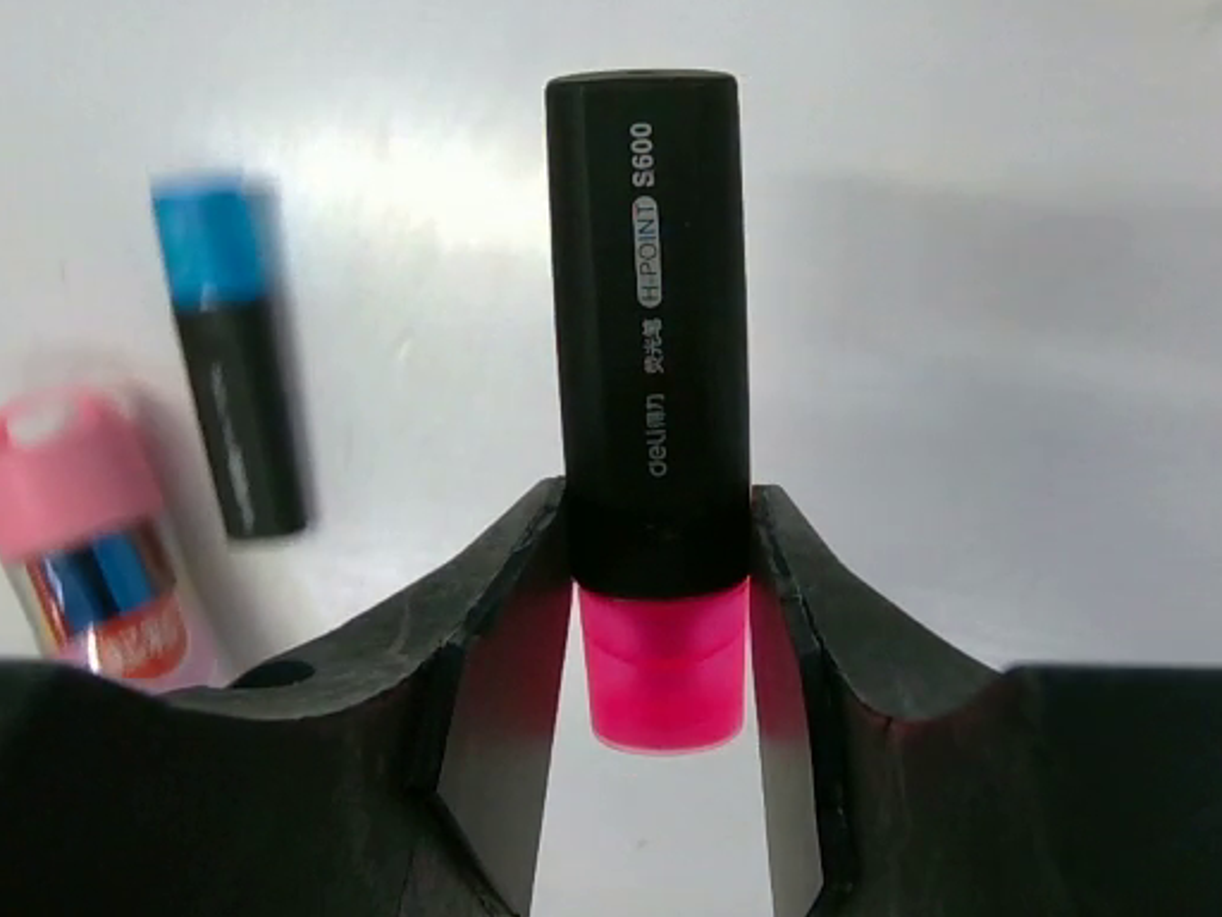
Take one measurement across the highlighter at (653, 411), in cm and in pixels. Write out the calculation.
True size ≈ 2.6 cm
Edges: (561, 415), (747, 407)
Size in the image = √((747 - 561)² + (415 - 407)²) = 186 px
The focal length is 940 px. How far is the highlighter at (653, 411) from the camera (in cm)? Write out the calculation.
Distance = focal length · true size / size in the image = 940 · 2.6 / 186 = 13.1 cm
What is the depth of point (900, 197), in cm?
24.9
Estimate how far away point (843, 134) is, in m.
0.25
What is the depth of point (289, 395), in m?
0.28
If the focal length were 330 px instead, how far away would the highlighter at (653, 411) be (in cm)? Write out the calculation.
Distance = focal length · true size / size in the image = 330 · 2.6 / 186 = 4.6 cm
